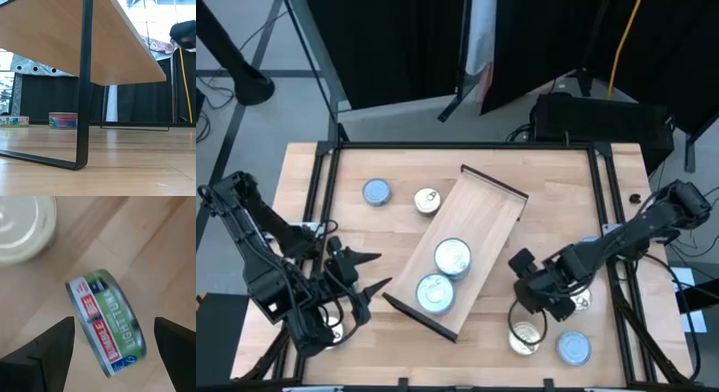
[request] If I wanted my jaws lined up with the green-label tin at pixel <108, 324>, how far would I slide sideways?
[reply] The lateral offset of the green-label tin at pixel <108, 324> from the gripper fingertips is 0.004 metres to the left.
